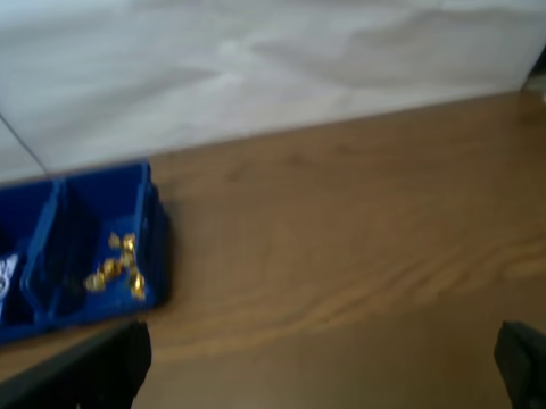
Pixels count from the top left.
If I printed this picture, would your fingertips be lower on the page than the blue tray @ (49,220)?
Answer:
Yes.
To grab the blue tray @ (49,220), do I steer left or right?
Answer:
Left, no doubt.
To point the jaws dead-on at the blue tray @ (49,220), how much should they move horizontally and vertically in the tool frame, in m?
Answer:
Move the gripper 0.282 m left and 0.113 m down.
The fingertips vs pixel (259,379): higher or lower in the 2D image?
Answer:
The fingertips are higher in the 2D image.
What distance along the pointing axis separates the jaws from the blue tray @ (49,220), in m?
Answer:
The blue tray @ (49,220): 0.241 m.
